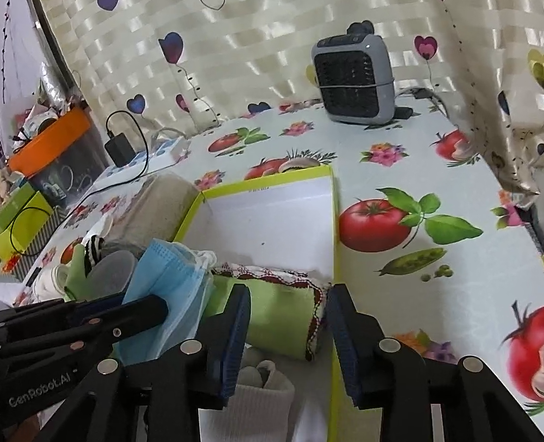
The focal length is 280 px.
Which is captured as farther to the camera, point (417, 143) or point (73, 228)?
point (73, 228)

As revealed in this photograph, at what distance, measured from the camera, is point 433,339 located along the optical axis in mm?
149

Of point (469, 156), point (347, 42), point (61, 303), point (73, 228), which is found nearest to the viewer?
point (61, 303)

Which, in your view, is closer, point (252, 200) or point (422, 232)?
point (422, 232)

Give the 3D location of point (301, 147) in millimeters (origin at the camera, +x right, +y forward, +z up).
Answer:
(42, 392, 104)

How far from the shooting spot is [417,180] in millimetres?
263

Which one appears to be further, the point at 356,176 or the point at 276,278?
the point at 356,176

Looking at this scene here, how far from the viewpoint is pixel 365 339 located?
82mm

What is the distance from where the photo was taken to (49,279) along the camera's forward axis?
0.297 metres

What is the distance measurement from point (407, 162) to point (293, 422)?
28.0 centimetres

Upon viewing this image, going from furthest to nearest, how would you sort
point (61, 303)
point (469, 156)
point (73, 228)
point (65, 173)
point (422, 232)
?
point (65, 173), point (73, 228), point (469, 156), point (422, 232), point (61, 303)

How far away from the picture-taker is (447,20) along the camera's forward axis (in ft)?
1.035

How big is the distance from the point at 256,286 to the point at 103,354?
10.6cm

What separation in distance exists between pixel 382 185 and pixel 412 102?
23.9 centimetres

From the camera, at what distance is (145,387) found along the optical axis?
65 millimetres

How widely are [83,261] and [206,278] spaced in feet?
0.536

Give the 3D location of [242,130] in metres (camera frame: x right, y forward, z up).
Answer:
(-0.058, 0.526, 0.174)

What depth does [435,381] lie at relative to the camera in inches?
2.44

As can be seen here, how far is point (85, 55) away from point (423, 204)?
29.44 inches

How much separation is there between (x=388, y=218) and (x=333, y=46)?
0.823 feet

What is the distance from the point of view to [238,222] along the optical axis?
0.995 ft

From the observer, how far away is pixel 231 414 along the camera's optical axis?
0.108 m

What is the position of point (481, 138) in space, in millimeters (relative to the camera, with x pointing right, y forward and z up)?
(407, 425, 163)
